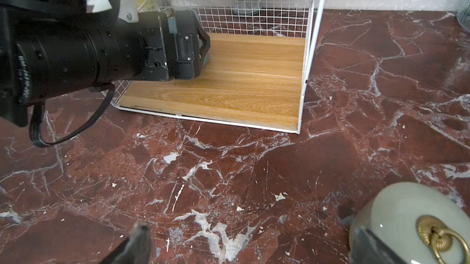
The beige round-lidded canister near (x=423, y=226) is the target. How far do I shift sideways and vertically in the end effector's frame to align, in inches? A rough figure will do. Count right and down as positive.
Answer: 5, 2
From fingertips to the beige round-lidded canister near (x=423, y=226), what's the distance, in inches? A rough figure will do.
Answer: 5
